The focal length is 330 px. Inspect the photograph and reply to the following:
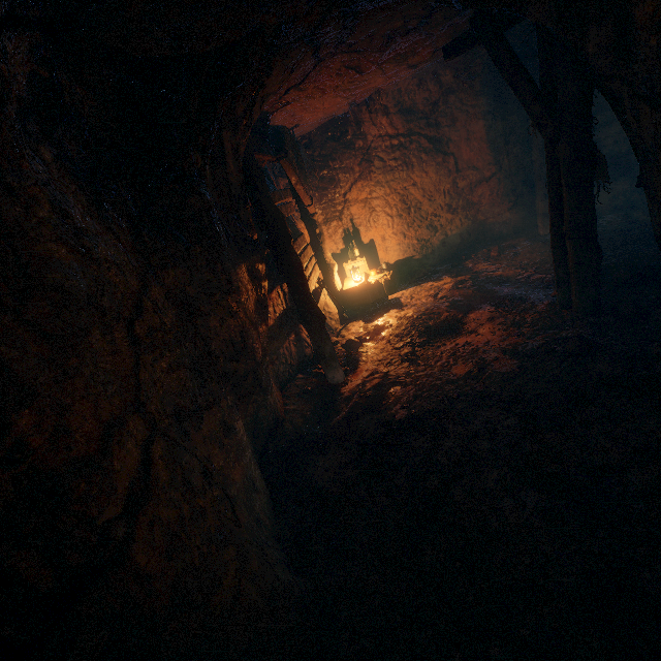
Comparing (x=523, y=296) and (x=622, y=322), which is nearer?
(x=622, y=322)

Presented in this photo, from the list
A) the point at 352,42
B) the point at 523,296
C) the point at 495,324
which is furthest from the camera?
the point at 523,296

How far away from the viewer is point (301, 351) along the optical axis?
6906 millimetres

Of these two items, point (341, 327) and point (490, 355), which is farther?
point (341, 327)

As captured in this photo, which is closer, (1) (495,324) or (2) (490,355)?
(2) (490,355)

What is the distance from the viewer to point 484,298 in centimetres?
670

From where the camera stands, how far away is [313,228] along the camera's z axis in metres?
7.88

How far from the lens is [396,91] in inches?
303

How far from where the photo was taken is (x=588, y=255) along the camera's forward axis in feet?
15.4

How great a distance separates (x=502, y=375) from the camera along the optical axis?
14.8 feet

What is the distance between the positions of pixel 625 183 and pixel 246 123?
377 inches

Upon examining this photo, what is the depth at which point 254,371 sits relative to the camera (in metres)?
4.80

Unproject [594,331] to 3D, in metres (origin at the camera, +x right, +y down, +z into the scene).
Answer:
(3.85, 0.01, 4.82)

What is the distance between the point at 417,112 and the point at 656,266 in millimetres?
6119

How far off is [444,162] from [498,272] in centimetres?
333

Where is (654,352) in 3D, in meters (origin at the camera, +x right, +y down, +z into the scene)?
(3.85, 0.26, 3.93)

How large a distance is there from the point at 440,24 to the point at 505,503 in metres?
6.13

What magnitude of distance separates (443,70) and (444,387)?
283 inches

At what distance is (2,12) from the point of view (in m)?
1.64

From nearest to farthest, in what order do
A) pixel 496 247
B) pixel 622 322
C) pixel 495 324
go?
1. pixel 622 322
2. pixel 495 324
3. pixel 496 247

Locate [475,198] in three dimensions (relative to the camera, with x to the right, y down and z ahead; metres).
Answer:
(4.12, -3.74, 9.38)

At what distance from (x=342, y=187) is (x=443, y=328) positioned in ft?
17.7

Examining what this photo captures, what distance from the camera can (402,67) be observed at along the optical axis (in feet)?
19.1
